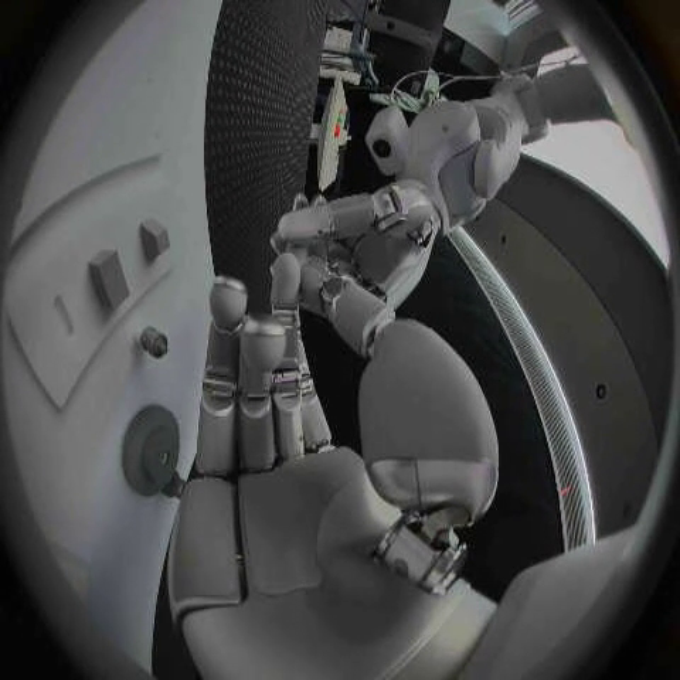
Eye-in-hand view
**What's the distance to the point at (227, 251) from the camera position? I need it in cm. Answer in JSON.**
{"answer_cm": 19.4}

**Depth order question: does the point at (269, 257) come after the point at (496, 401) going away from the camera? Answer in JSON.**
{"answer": false}

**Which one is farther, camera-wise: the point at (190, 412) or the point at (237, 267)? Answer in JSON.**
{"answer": "point at (237, 267)"}

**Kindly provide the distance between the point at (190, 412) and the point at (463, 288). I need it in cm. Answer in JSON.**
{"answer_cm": 199.1}

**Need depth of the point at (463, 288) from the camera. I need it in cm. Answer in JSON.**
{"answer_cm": 154.5}

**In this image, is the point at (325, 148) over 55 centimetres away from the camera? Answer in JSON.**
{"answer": true}

